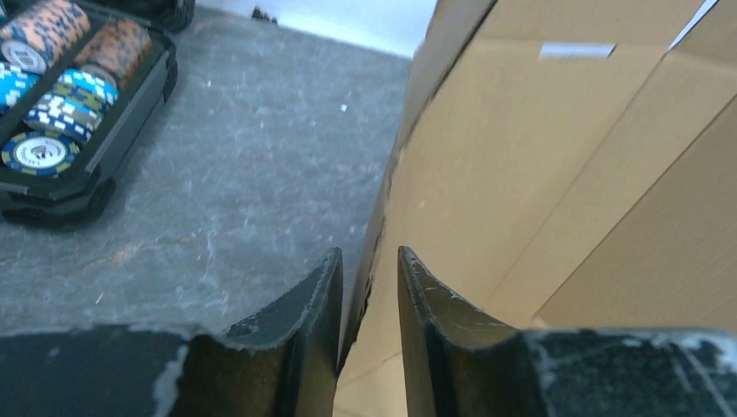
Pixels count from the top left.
left/right distance from the fingertips to the cardboard located at column 556, row 195
A rough figure will do. Say it as you would aloud.
Right by twelve centimetres.
how far ahead of the gripper tips is the cardboard located at column 556, row 195 along its axis
A rough figure will do. Say it as you would aloud.
Eight centimetres.
